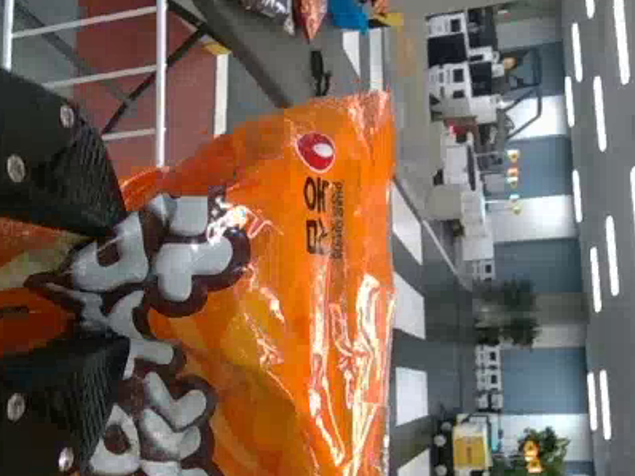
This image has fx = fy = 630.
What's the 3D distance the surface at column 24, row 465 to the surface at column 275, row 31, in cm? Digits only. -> 113.1
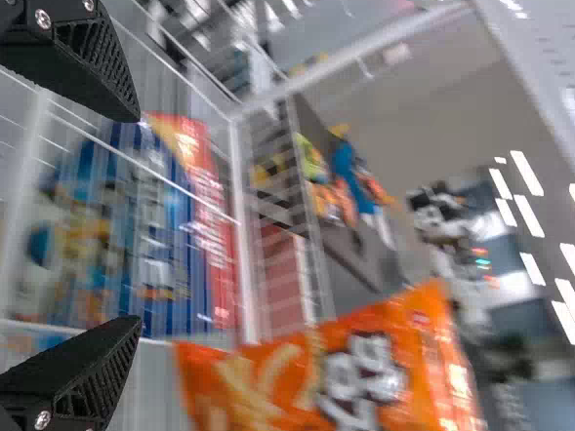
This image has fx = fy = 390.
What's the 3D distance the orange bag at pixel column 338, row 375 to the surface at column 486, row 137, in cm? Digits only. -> 213.2
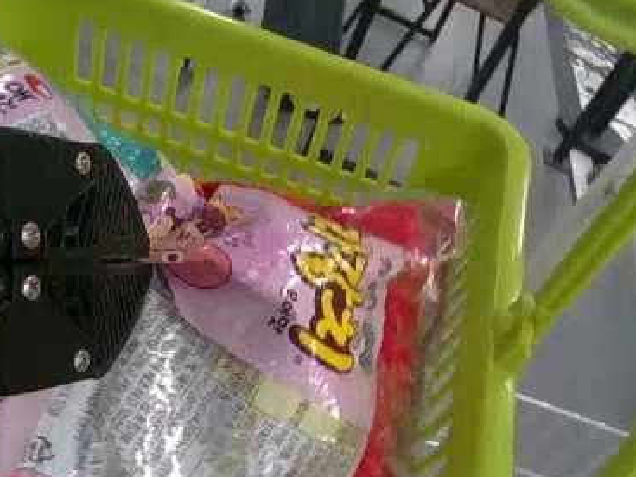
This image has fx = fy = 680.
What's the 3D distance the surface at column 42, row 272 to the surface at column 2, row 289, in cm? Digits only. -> 1.1
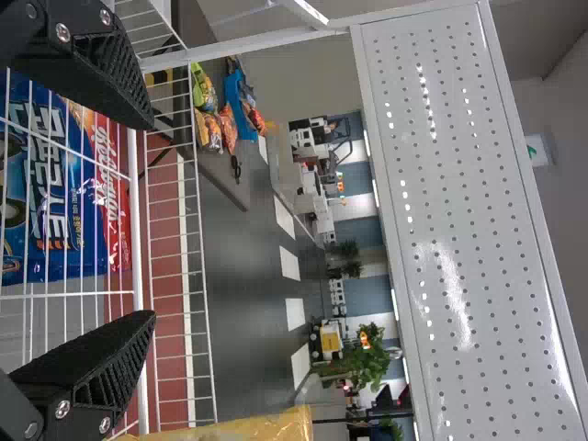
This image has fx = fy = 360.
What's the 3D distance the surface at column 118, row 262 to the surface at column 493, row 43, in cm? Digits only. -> 58.2
